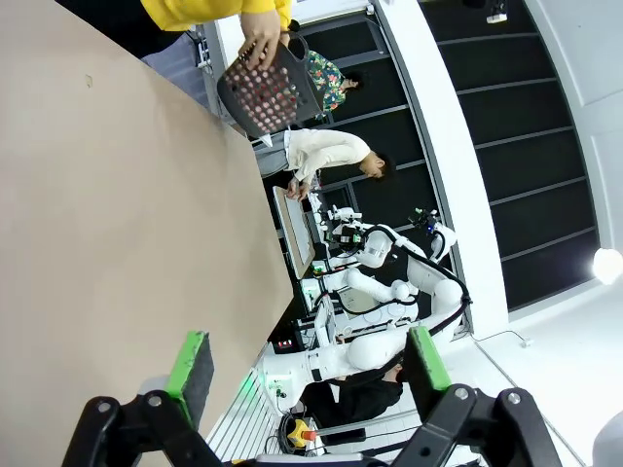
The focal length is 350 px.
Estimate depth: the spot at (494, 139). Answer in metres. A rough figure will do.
4.2 m.
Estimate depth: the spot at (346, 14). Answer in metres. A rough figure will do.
4.6 m.
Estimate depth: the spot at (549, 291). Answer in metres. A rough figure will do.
4.3 m.
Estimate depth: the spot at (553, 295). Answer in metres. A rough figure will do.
4.3 m.
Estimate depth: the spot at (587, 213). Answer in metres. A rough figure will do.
4.2 m.
